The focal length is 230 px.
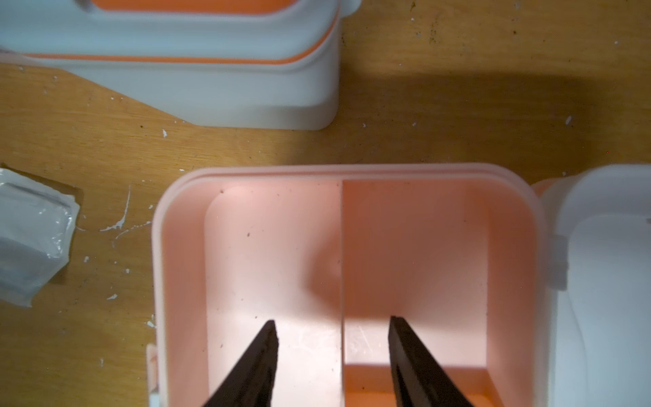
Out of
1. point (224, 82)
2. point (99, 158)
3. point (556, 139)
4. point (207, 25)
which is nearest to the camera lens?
point (207, 25)

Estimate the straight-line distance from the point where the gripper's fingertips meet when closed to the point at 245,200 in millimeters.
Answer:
79

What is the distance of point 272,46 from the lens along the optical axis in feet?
0.28

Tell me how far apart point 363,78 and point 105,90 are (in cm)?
26.2

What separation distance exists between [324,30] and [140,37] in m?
0.07

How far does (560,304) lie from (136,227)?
0.34m

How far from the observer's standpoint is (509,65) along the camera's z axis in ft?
0.68

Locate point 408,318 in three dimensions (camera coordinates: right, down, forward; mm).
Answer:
(56, 78, 162)

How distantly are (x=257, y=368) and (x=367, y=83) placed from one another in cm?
21.8

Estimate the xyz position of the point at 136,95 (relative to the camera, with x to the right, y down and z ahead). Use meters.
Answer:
(-0.120, -0.061, 0.140)

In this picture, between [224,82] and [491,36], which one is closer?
[224,82]

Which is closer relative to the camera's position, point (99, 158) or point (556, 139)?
point (556, 139)

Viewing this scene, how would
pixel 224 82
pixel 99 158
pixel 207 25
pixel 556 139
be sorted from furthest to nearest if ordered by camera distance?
pixel 99 158
pixel 556 139
pixel 224 82
pixel 207 25

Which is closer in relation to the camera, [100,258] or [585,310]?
[585,310]

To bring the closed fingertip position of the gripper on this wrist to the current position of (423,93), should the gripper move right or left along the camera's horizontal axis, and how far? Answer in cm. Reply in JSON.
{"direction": "right", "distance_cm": 8.7}

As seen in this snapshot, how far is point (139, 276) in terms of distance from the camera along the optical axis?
23.3cm

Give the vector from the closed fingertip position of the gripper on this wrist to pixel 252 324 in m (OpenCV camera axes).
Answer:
(-0.048, 0.020, 0.045)

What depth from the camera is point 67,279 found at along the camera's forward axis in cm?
23.8

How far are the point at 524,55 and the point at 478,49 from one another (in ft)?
0.13

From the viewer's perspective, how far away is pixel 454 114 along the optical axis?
0.21 metres

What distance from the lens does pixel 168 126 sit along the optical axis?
8.98 inches

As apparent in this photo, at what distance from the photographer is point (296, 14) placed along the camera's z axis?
78mm

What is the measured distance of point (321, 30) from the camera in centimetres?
8.8

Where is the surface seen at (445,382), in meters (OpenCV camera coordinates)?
(0.032, 0.047, 0.063)

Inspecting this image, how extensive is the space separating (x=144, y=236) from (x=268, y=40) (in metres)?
0.24

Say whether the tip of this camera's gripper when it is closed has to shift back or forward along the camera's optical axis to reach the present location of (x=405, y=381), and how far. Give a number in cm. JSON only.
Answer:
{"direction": "back", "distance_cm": 1.7}

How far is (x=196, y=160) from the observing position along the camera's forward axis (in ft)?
0.74
